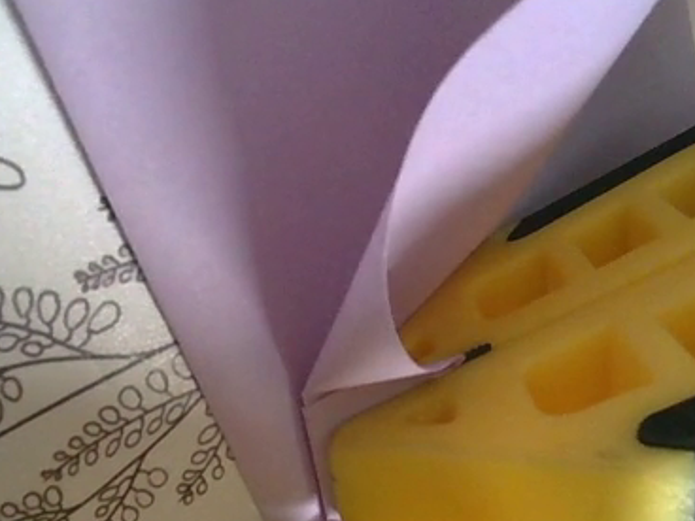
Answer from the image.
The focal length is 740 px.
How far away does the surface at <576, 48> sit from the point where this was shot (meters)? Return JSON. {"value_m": 0.096}
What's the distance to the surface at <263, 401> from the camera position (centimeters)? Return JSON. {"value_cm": 8.0}
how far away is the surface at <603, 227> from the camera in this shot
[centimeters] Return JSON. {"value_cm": 9.2}
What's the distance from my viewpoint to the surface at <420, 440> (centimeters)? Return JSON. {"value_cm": 7.4}
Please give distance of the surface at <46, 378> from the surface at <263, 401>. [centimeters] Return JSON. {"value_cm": 2.5}
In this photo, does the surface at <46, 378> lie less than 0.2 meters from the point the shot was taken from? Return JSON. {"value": true}
